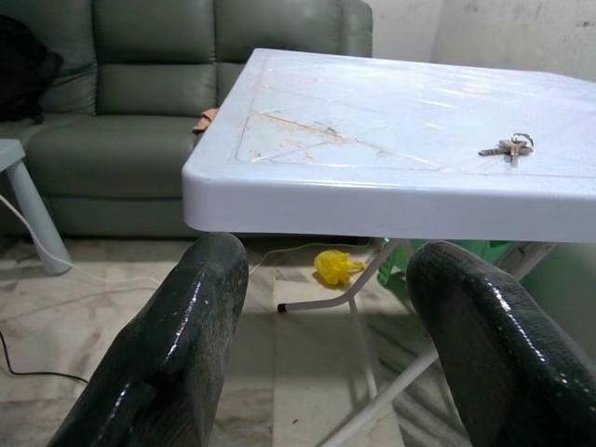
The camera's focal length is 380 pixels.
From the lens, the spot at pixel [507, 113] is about 49.8 cm away.
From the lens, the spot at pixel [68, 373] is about 91.6 cm away.
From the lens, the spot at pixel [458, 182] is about 29.0 cm away.
